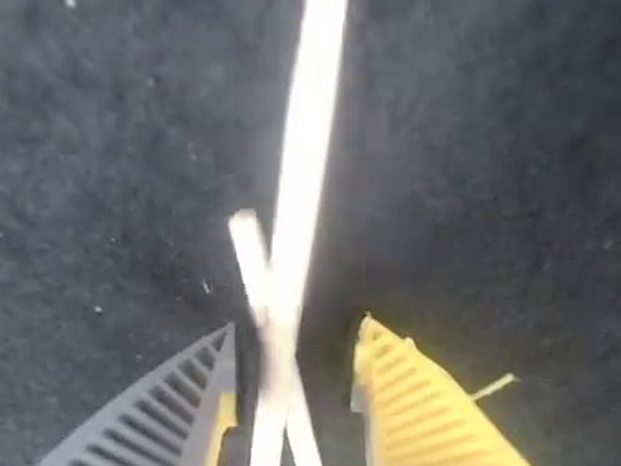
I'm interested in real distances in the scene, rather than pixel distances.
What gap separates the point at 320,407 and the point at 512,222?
2.36 inches

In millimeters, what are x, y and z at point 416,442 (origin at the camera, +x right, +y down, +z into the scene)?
(16, 32, 94)

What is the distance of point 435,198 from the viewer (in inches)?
4.50

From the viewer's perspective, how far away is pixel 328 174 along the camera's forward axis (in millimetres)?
111

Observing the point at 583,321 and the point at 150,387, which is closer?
the point at 150,387

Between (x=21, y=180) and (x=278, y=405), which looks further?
(x=278, y=405)

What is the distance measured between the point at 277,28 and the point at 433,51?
0.025m

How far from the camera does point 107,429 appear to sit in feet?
0.309

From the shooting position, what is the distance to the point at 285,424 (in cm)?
14.3

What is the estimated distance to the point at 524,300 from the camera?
0.127 m

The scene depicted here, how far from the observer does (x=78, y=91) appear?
102mm

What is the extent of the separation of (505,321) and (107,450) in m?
0.082

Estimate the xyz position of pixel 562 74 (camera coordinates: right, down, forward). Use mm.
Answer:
(41, -26, 103)

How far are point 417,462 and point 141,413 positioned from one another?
0.043 meters

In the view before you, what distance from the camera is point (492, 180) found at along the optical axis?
0.369ft

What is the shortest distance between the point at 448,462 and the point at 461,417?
10 mm

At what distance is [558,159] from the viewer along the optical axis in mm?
111

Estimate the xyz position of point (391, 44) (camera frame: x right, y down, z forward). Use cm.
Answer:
(1.3, -3.0, 9.9)

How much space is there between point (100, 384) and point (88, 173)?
5.3cm

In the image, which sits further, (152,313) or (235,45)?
(152,313)

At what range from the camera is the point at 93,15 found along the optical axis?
96 mm
